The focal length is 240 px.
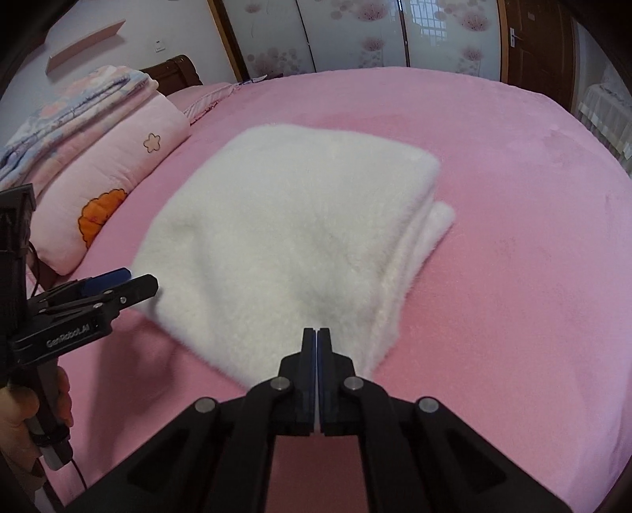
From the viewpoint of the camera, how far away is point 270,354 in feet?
0.465

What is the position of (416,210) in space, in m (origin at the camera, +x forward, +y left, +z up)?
(0.166, -0.075, 0.045)

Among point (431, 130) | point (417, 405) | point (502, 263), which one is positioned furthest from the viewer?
point (431, 130)

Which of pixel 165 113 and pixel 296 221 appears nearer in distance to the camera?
pixel 296 221

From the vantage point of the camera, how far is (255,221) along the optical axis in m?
0.186

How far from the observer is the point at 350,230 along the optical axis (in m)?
0.154

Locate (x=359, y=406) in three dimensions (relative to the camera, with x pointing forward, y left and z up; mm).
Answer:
(68, -14, -44)

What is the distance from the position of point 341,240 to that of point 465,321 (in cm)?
11.8

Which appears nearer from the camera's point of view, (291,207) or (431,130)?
(291,207)

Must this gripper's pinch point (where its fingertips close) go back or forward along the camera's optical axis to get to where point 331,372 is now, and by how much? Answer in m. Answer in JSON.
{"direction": "back", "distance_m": 0.043}

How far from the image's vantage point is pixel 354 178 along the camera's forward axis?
0.184 m

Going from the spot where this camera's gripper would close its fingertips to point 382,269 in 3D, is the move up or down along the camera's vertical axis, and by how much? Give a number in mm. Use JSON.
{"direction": "up", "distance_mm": 38}

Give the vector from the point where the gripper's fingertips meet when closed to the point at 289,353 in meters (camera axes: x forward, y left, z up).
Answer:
(0.011, 0.017, -0.013)

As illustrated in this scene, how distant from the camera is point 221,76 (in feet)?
4.367

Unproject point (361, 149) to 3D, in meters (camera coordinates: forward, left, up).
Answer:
(0.211, -0.044, 0.119)

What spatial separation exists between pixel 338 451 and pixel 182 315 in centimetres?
15.5

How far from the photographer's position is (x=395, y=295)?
0.477 feet

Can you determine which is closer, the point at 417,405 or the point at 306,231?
the point at 417,405

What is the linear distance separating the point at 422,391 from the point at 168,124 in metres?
0.851

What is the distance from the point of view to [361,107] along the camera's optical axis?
1.467ft

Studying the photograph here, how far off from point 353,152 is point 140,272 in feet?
0.782

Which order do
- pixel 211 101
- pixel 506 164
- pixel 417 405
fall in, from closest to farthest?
pixel 417 405 → pixel 506 164 → pixel 211 101

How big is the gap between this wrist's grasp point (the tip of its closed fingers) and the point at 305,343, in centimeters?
2.6

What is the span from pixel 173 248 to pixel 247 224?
0.079 metres

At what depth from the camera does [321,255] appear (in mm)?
154

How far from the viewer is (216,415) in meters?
0.060

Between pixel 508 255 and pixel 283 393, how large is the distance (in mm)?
230
